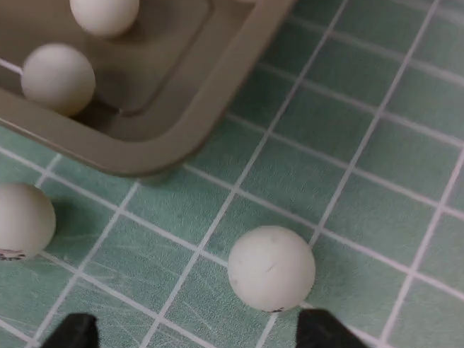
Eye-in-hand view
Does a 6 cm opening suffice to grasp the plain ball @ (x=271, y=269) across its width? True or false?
true
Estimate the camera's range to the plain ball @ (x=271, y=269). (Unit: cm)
Around 25.7 cm.
